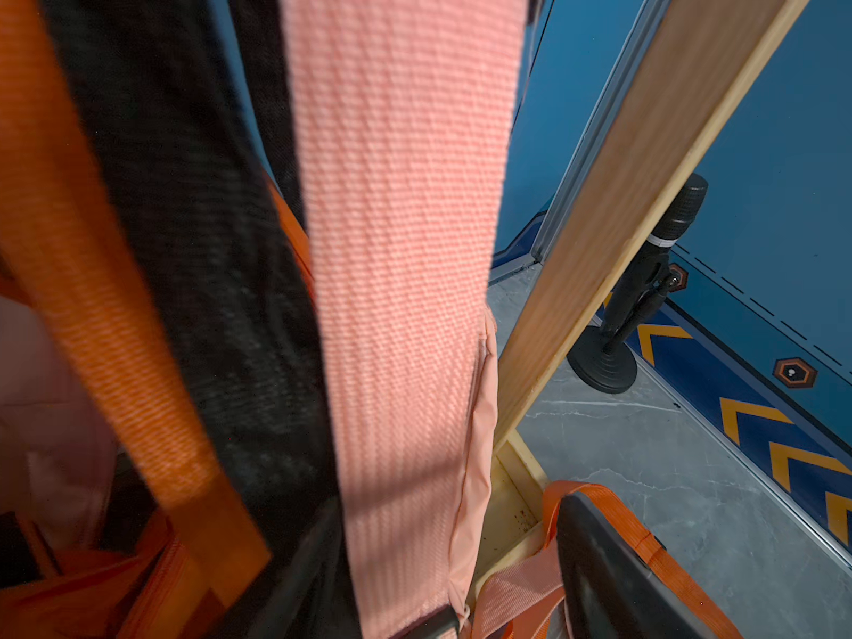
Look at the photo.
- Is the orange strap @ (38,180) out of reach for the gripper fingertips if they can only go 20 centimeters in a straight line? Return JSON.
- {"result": false}
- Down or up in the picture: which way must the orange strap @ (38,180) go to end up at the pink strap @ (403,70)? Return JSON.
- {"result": "up"}
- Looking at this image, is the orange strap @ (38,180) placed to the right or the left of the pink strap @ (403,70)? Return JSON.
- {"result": "left"}
